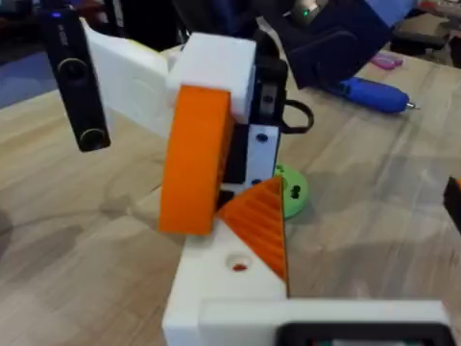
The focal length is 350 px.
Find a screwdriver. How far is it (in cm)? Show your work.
Location: (370, 94)
Opposite edges: (368, 107), (374, 82)
Size in the image = √((374 − 368)² + (107 − 82)²) = 26 px
Physical size ≈ 4.5 cm
Depth = focal length × physical size ÷ size in the image = 350 × 4.5 ÷ 26 = 60.6 cm
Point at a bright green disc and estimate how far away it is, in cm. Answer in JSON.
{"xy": [296, 192], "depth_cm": 40.8}
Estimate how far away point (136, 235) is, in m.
0.361
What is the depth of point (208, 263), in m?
0.110
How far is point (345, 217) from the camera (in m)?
0.413
